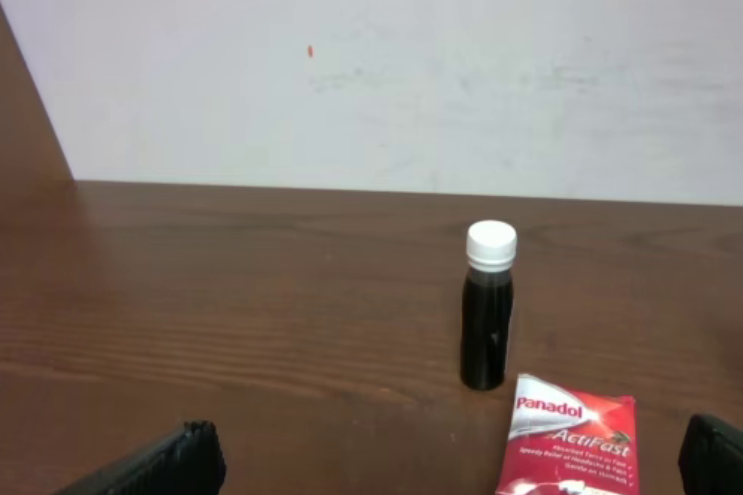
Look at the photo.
Input: Which side, right or left, should the arm veer to deliberately nudge the red packet at (567, 491)?
Output: right
Input: If this photo were printed on thin paper and viewed from the printed side, on which side would the white cap at (491, 237) be: right or left?
Output: right
Input: Which direction, left or right, do you sweep the red packet at (567, 491) to get it farther from the gripper, as the camera sees it?
Output: right
